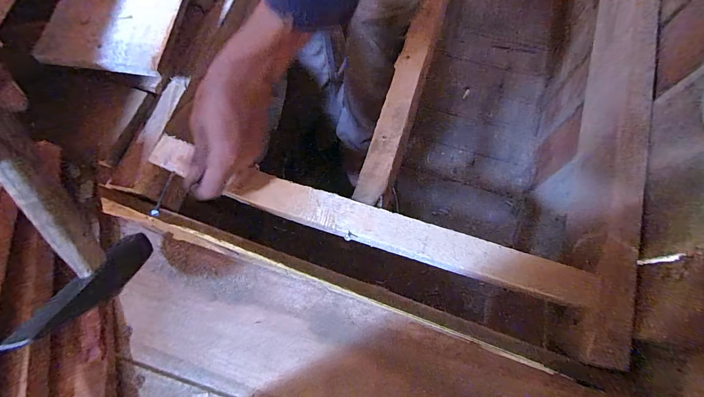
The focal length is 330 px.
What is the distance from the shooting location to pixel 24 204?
8.33 inches

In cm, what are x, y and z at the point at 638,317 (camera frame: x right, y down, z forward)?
(25.7, 10.7, 29.5)

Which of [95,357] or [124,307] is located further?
[124,307]

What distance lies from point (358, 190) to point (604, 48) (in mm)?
428

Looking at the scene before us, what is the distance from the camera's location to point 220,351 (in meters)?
0.281

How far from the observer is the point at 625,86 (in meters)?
0.398

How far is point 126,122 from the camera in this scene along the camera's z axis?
14.97 inches

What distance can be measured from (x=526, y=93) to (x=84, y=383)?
995 millimetres

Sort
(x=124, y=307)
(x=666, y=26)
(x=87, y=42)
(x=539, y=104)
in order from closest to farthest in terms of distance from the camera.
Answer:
(x=124, y=307), (x=87, y=42), (x=666, y=26), (x=539, y=104)

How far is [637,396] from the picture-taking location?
0.877 feet

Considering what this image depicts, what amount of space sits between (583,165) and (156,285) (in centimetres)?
51.5

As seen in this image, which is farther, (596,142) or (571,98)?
(571,98)

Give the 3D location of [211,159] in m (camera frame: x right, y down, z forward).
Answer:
(-0.124, -0.035, 0.291)

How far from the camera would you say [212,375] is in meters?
0.277

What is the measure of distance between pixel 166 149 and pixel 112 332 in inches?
7.53

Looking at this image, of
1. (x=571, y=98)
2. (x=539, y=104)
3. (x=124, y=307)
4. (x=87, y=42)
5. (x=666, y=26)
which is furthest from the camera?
(x=539, y=104)

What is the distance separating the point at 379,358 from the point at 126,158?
0.342 m

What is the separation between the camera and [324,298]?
29.7 centimetres

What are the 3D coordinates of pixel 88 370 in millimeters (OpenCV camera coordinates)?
(-210, 137, 263)

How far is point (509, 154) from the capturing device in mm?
811

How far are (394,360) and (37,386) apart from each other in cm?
27.1

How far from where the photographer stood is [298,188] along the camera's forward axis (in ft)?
1.170

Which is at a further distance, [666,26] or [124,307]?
[666,26]
